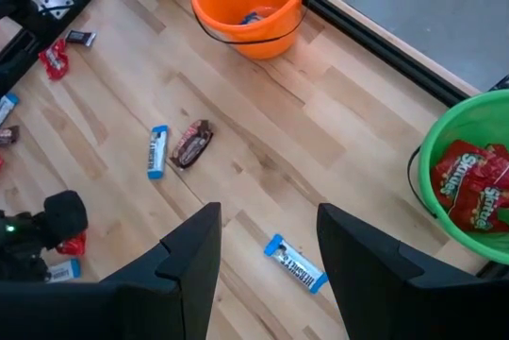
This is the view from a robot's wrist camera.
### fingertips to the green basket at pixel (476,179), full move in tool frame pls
Right: 264 millimeters, then down: 86 millimeters, then forward: 241 millimeters.

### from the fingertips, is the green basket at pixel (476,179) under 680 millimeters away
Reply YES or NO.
YES.

